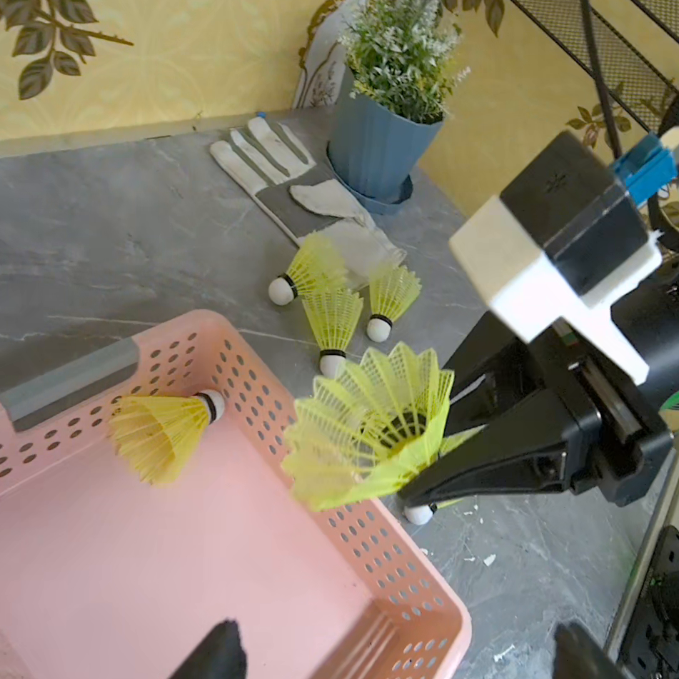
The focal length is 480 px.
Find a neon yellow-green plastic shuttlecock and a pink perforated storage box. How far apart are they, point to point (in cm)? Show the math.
Neon yellow-green plastic shuttlecock: at (393, 283), depth ≈ 53.0 cm
Pink perforated storage box: at (79, 572), depth ≈ 31.1 cm
Difference across the image ≈ 30.0 cm
Depth difference = 53.0 - 31.1 = 21.9 cm
Distance = √(difference across the image² + depth difference²) = √(30.0² + 21.9²) = 37.1 cm
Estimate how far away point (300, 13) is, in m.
0.616
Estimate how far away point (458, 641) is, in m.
0.317
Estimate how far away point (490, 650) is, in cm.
41.6
